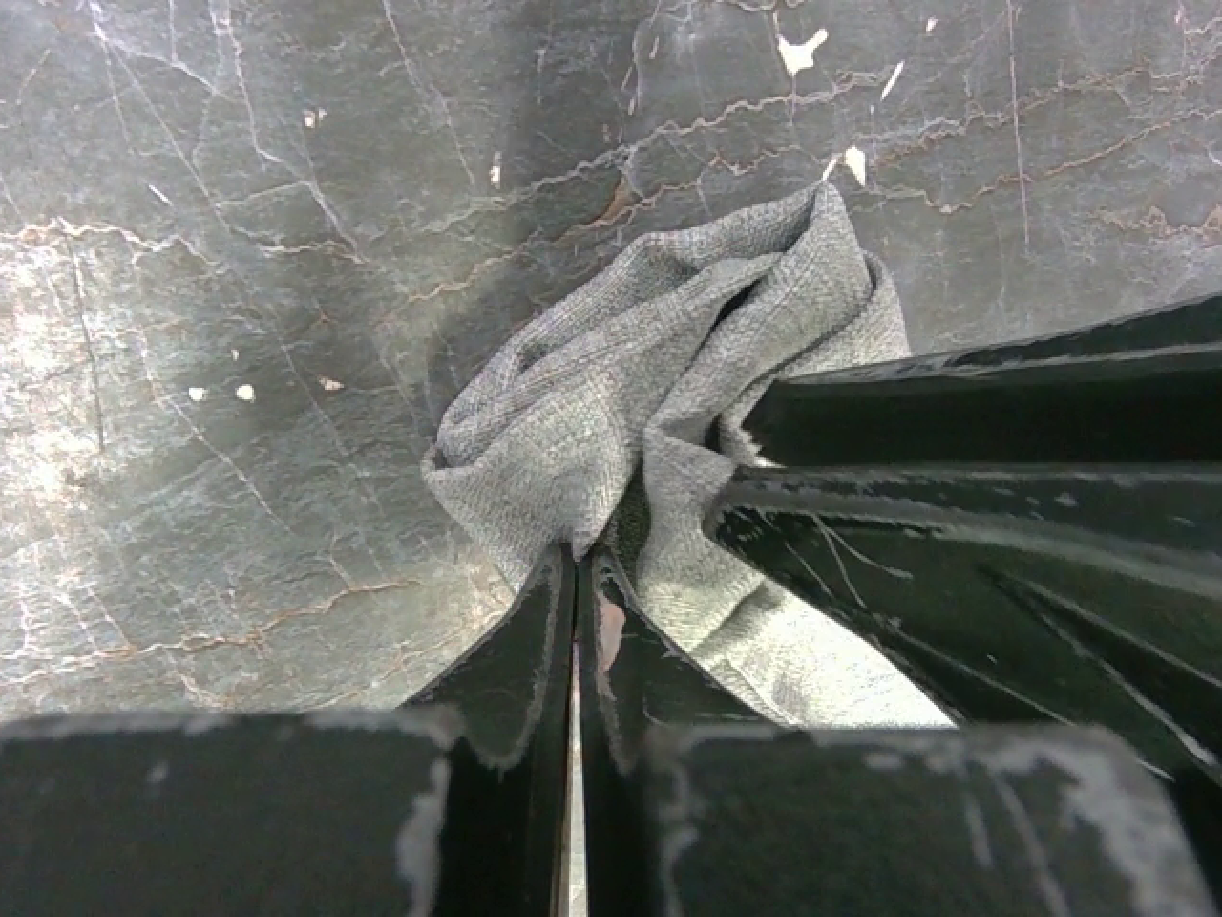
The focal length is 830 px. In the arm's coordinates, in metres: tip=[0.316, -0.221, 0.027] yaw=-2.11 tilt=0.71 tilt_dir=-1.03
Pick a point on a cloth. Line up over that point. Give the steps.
Cloth: at (745, 300)
Spot straight below the gripper: (544, 532)
Gap right in the picture ≈ 0.024 m
Gap up in the picture ≈ 0.047 m
Picture right, in the arm's axes = (cos(yaw), sin(yaw)) = (cos(-2.11), sin(-2.11)) = (-0.513, -0.858)
Picture up, in the arm's axes = (-sin(yaw), cos(yaw)) = (0.858, -0.513)
Move = gap right × picture right + gap up × picture up = 0.024 × (-0.513, -0.858) + 0.047 × (0.858, -0.513) = (0.028, -0.045) m
Goal = tip + move = (0.316, -0.221) + (0.028, -0.045) = (0.344, -0.266) m
Distance to move = √(0.028² + (-0.045)²) = 0.053 m
Lined up already (within 0.02 m)? 0.053 ≥ 0.02, so no
